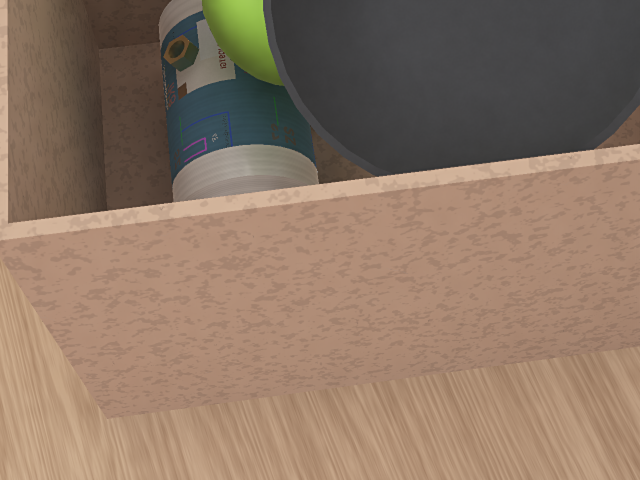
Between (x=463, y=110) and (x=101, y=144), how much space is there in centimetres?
19.6

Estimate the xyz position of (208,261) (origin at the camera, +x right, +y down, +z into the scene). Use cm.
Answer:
(-3.5, 0.7, 32.3)

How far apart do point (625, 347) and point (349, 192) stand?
210 millimetres

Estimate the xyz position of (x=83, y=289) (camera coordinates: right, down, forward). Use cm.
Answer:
(-7.5, 1.6, 32.8)

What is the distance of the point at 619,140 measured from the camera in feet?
1.643

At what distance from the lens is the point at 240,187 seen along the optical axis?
0.421 m

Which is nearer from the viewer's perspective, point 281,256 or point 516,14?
point 281,256

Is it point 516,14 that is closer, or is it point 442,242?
point 442,242

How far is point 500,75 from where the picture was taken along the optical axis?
374mm

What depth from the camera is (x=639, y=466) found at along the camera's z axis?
43.2cm

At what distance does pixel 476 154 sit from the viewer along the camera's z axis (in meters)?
0.368

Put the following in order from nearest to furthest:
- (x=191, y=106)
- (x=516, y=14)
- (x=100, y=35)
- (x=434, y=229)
(x=434, y=229) < (x=516, y=14) < (x=191, y=106) < (x=100, y=35)

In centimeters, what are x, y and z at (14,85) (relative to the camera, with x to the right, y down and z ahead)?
(-9.6, -4.9, 32.6)

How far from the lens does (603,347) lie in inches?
17.75

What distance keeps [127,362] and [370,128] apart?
0.414 feet

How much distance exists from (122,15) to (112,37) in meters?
0.018

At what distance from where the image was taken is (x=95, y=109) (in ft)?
1.610

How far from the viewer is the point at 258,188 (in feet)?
1.382

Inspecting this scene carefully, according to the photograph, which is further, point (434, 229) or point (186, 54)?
point (186, 54)

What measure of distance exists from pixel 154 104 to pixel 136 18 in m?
0.043

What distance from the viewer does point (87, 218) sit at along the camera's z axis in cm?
29.5

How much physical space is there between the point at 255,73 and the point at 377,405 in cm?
15.0

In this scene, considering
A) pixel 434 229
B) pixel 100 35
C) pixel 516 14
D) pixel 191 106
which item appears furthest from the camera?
pixel 100 35
